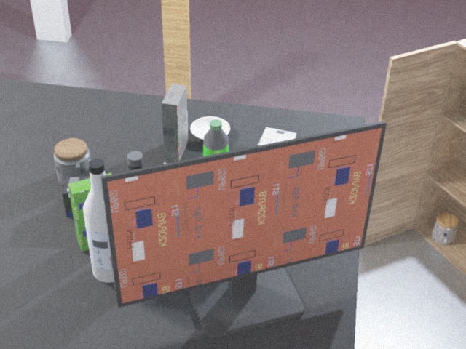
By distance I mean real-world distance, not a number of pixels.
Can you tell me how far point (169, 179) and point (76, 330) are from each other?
1.392ft

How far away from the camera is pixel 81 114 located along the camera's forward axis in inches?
81.44

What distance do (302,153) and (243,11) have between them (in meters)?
3.274

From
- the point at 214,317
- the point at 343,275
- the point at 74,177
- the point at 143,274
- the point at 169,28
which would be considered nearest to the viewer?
the point at 143,274

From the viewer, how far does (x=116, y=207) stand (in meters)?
1.276

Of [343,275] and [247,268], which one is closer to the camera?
[247,268]

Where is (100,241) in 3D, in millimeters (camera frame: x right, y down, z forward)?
(-273, 139, 1506)

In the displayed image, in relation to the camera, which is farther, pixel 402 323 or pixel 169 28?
pixel 169 28

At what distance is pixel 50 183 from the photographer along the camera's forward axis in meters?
1.835

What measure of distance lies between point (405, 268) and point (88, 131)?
143.4cm

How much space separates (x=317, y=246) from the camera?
152.0cm

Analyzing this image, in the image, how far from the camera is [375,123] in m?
1.362

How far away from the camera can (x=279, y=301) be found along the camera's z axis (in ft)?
5.048

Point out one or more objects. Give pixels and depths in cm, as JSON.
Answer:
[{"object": "box", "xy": [175, 122], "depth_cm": 183.1}, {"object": "monitor", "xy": [241, 224], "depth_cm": 140.5}]

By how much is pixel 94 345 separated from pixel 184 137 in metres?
0.662

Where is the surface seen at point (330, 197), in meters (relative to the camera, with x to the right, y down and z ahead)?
(0.191, 0.045, 1.440)

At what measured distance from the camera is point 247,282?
5.033 feet

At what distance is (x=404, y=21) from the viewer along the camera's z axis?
440.3cm
